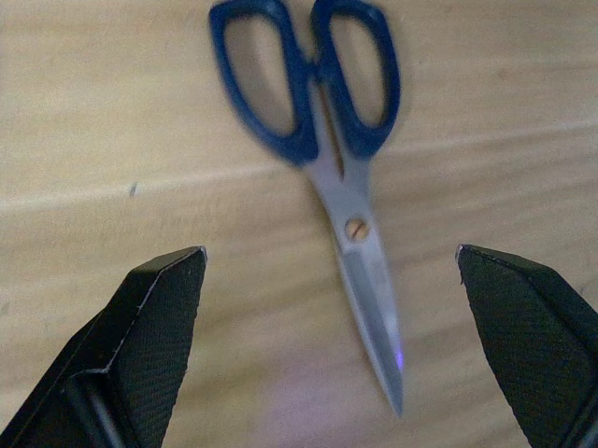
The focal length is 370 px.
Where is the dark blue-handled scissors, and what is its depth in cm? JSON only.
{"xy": [308, 148], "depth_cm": 14.3}
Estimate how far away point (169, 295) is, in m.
0.079
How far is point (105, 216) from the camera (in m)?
0.123
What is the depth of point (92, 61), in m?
0.130
